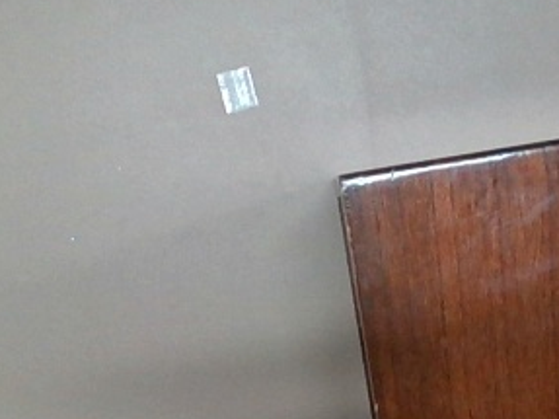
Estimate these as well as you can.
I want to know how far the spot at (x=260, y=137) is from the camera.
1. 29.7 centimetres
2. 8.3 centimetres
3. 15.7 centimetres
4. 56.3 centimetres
4. 56.3 centimetres
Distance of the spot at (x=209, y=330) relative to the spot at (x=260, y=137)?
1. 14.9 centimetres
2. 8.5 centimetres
1. 14.9 centimetres
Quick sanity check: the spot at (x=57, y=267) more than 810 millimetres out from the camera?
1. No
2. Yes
1. No
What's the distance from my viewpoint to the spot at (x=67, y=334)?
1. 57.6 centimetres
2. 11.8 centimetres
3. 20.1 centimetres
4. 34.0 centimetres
1. 57.6 centimetres
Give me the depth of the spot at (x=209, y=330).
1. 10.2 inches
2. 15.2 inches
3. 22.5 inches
3. 22.5 inches
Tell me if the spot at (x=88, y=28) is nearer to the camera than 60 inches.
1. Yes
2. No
1. Yes
